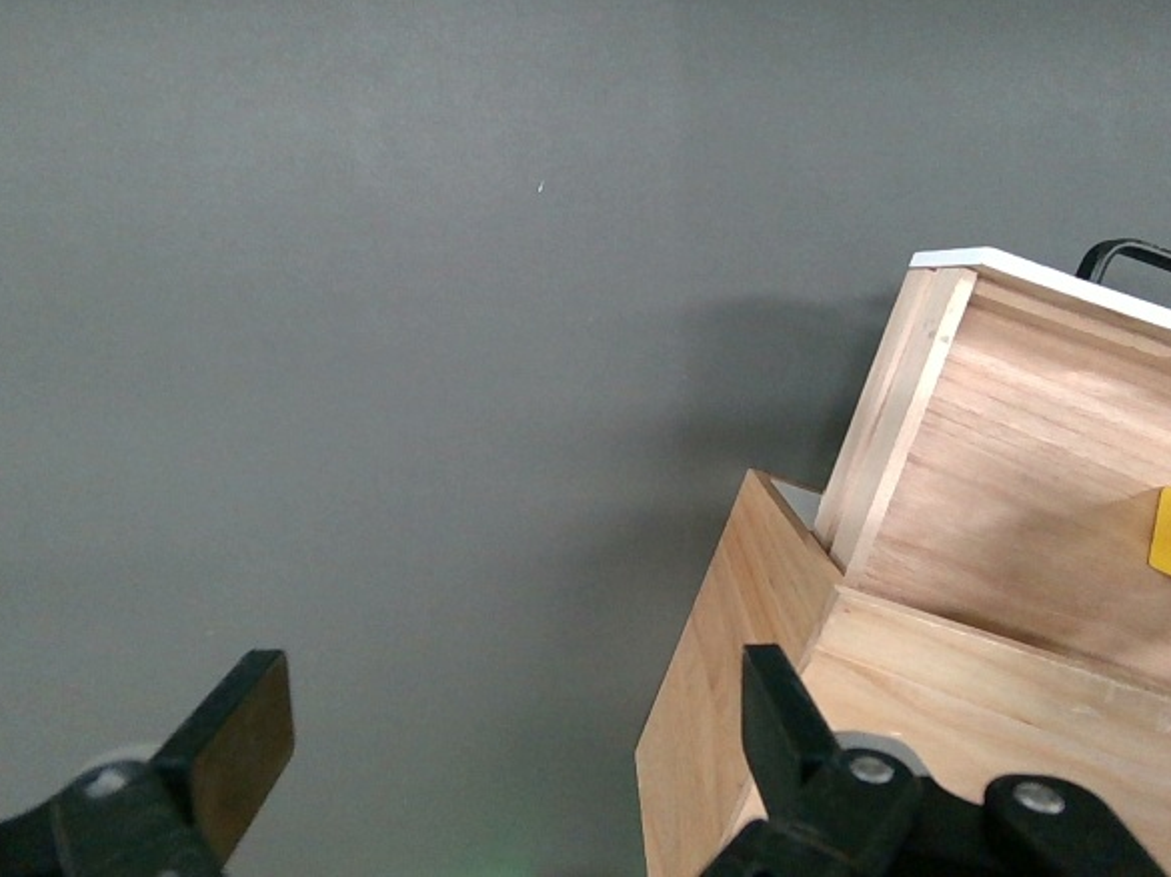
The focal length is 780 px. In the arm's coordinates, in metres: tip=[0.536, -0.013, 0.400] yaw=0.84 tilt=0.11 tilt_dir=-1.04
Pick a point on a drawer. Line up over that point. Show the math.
Drawer: pixel (1043, 479)
Going straight down, the gripper lands at: (572, 385)
Error right in the picture: about 0.276 m
Error up in the picture: about -0.040 m
Picture right, in the arm's axes = (cos(yaw), sin(yaw)) = (cos(0.84), sin(0.84)) = (0.667, 0.745)
Picture up, in the arm's axes = (-sin(yaw), cos(yaw)) = (-0.745, 0.667)
Move = error right * picture right + error up * picture up = 0.276 * (0.667, 0.745) + (-0.040) * (-0.745, 0.667) = (0.214, 0.179) m
New position = tip + move = (0.536, -0.013) + (0.214, 0.179) = (0.750, 0.166) m
Distance to move = sqrt(0.214^2 + 0.179^2) = 0.279 m
Lined up before moving (within 0.02 m)? 0.279 >= 0.02, so no
